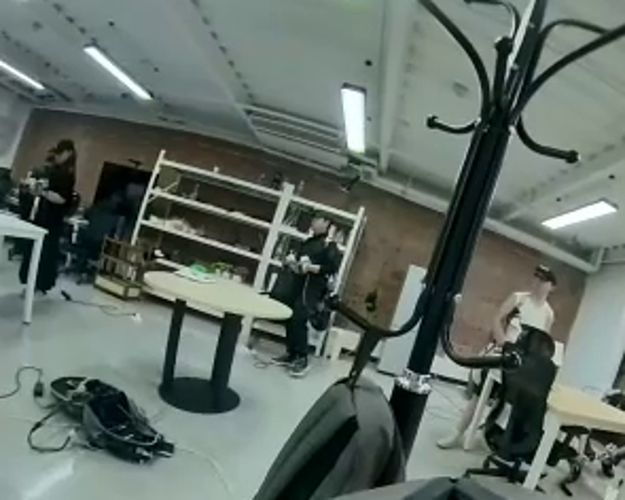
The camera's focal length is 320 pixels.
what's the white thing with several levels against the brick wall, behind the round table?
a shelving unit

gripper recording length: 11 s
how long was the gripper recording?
The gripper recording was 11 s long.

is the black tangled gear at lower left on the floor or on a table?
floor

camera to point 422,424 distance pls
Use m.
2.37

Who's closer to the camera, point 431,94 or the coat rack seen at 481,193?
coat rack seen at 481,193

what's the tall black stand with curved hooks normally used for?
hanging coats and bags

